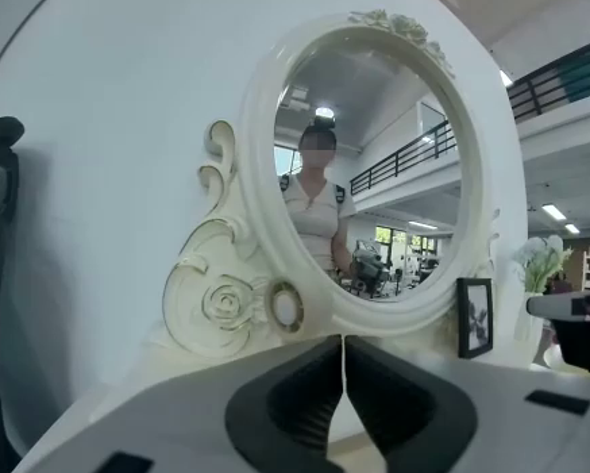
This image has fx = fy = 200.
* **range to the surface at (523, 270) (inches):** 12.6
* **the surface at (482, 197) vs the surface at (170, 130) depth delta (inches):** 2.8
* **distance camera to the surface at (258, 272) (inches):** 10.5
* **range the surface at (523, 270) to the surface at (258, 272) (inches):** 24.8
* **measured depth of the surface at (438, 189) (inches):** 15.1
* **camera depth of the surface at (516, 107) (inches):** 61.1
